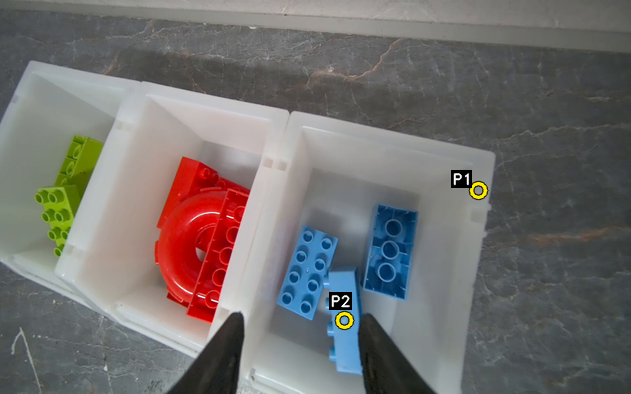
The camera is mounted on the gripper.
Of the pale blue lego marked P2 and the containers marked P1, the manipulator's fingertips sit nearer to the pale blue lego.
